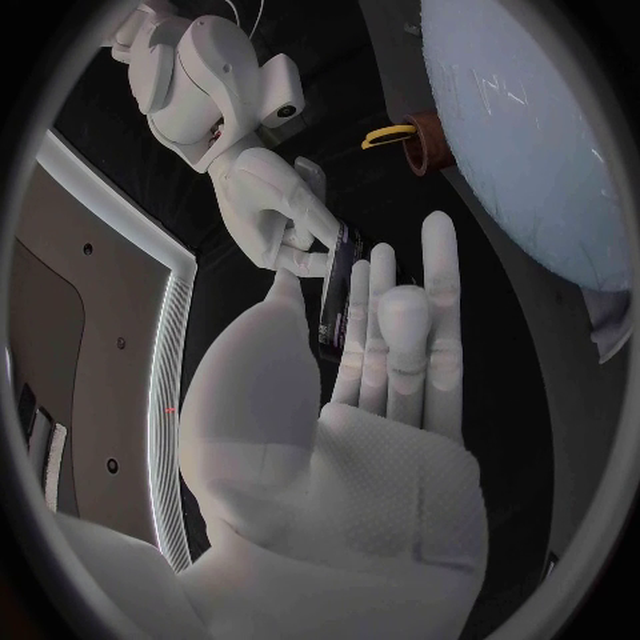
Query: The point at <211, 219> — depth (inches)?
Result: 45.4 in
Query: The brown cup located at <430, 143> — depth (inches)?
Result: 6.9 in
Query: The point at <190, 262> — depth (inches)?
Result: 51.9 in
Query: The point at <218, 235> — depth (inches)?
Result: 49.0 in
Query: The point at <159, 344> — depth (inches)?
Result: 38.2 in
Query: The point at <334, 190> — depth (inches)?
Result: 32.7 in
